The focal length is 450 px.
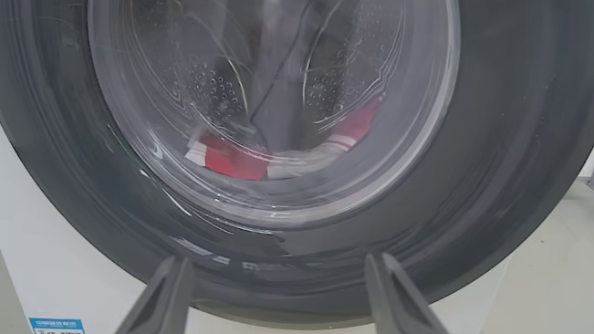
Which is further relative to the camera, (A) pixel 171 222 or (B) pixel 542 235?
(B) pixel 542 235

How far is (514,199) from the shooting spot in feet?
1.225

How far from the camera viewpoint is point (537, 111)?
360 millimetres

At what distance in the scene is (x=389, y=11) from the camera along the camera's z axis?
1.337 feet

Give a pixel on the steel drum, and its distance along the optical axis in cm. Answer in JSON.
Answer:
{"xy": [198, 70], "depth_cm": 42.7}

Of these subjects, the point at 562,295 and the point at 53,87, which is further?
the point at 562,295

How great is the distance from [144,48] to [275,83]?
12.3cm

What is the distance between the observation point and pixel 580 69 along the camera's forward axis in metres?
0.329

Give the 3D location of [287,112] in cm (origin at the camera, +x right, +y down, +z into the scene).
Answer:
(-0.9, -5.3, 44.9)

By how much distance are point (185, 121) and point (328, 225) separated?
0.171m

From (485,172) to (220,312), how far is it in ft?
0.850

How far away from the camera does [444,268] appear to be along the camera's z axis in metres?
0.392

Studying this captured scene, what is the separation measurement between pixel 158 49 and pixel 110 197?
0.141 metres

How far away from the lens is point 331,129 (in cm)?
45.5

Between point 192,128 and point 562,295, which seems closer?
point 192,128

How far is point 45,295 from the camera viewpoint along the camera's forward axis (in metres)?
0.455

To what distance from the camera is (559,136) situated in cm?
34.7

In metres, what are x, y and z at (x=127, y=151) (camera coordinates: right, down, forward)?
(-0.154, -0.015, 0.404)
